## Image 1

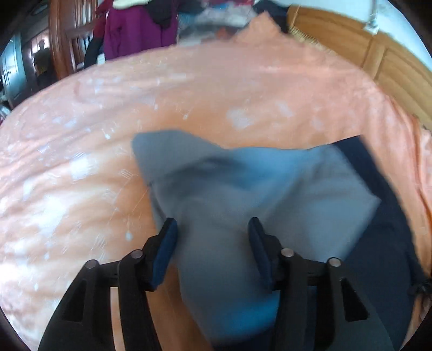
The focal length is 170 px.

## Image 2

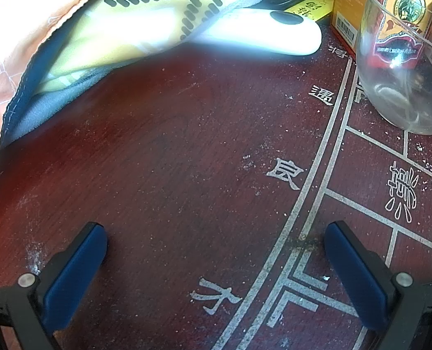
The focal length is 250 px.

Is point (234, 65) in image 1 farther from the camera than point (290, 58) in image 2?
yes
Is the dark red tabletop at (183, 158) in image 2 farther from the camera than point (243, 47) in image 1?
no
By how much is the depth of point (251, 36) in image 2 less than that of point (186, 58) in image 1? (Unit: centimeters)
17.8 cm
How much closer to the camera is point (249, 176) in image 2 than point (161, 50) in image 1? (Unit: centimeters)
33.7 cm
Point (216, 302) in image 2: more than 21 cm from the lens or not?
no
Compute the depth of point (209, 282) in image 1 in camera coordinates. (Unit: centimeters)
~8.7 cm
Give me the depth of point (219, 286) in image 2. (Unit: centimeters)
~12.7 cm
